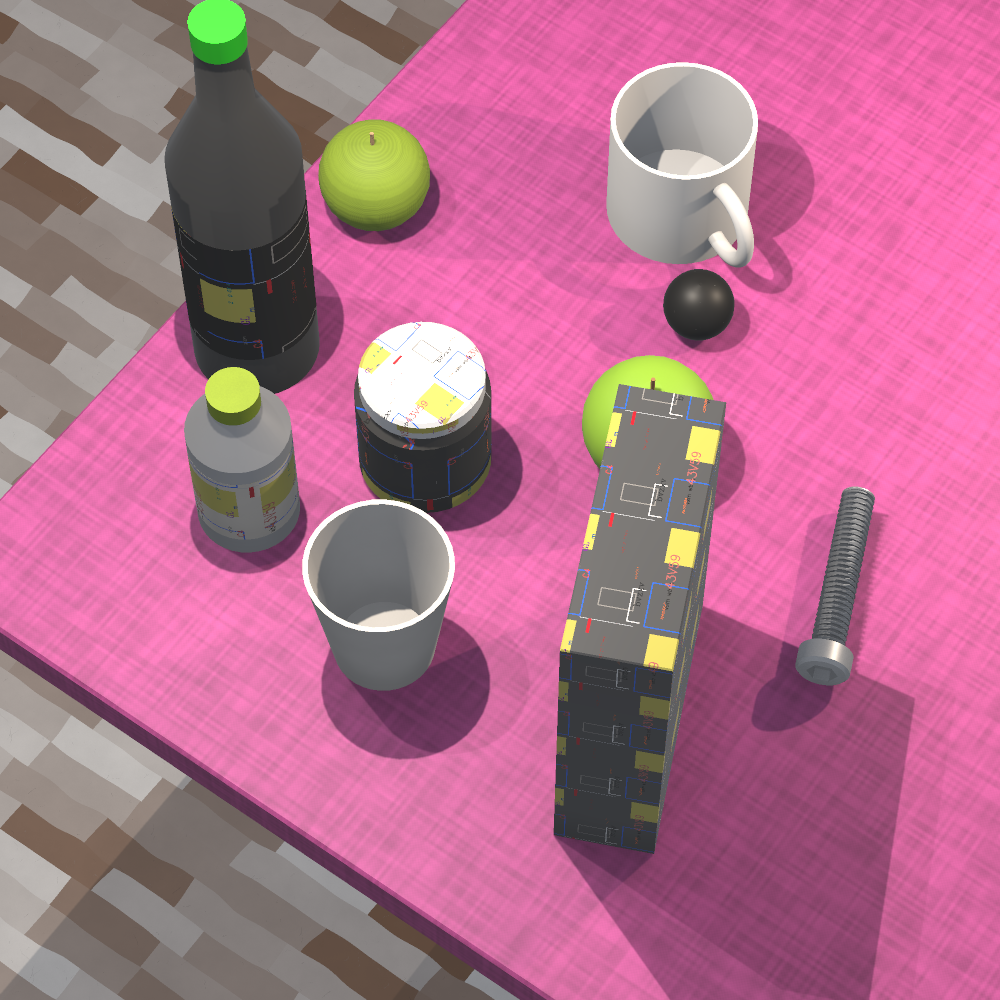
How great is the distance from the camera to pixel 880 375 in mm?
1824

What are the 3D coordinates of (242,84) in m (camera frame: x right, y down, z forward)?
(-0.136, -0.220, 1.606)

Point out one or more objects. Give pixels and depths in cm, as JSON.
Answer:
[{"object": "bottle", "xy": [242, 463], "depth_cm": 168.3}, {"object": "bolt", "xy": [838, 593], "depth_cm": 172.0}]

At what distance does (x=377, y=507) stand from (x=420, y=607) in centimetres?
8.3

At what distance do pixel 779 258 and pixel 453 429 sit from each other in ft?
0.915

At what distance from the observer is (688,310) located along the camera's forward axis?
71.05 inches

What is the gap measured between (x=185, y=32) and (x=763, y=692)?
1.444 m

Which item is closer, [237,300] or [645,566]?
[645,566]

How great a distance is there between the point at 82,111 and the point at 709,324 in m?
1.252

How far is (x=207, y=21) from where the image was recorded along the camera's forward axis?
5.174ft

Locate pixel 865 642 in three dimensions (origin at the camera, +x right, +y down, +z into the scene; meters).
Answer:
(0.208, 0.081, 1.731)

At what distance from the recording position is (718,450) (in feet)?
5.134

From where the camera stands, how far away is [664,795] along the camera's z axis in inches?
65.50

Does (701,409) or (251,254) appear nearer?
(701,409)

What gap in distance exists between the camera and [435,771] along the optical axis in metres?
1.689

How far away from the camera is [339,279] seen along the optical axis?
186.0 cm

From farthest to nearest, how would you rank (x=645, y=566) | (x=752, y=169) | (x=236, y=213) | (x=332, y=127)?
(x=332, y=127)
(x=752, y=169)
(x=236, y=213)
(x=645, y=566)

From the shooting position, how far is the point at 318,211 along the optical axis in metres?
1.886
